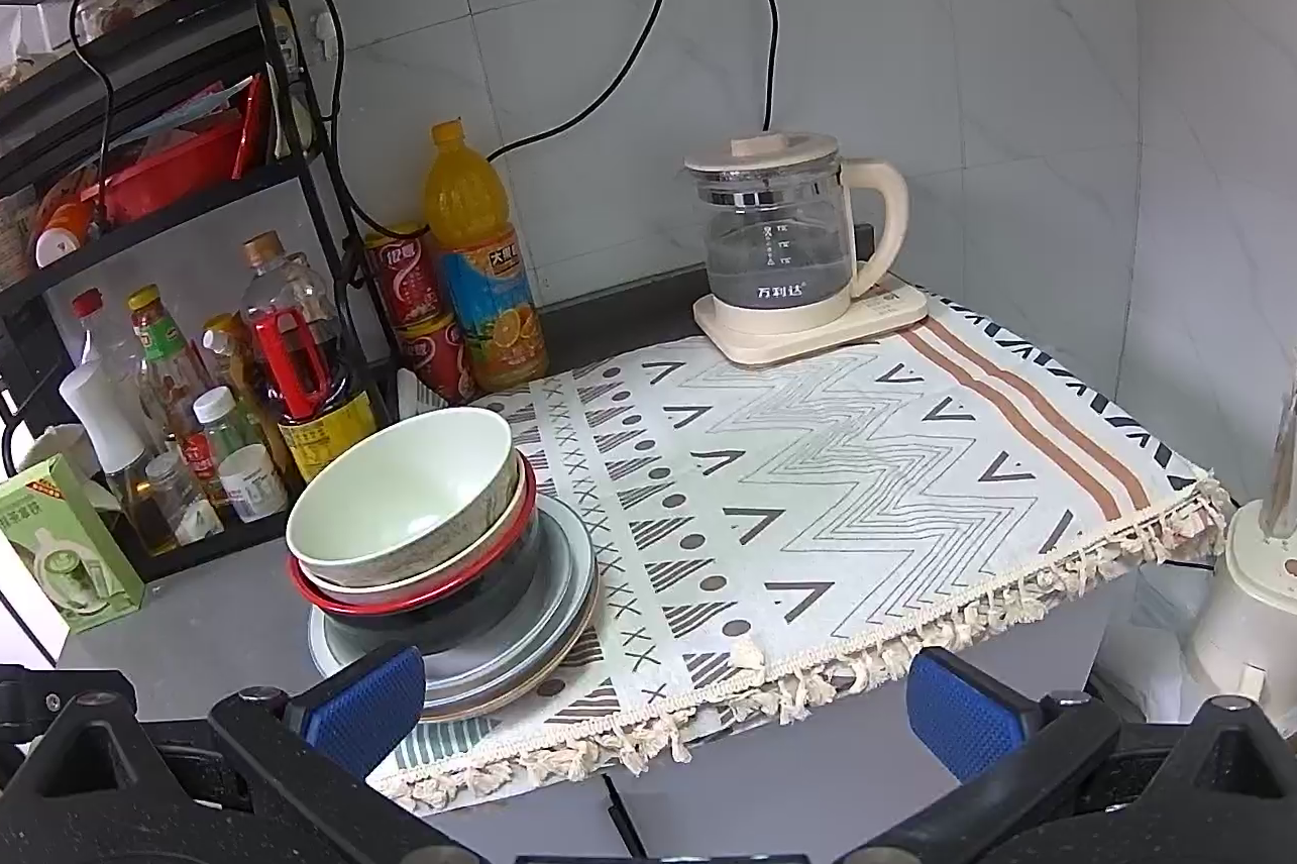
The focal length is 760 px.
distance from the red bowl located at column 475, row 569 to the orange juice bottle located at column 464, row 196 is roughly 0.404 metres
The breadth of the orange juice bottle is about 0.073 metres.
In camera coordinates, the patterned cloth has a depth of 0.514 metres.
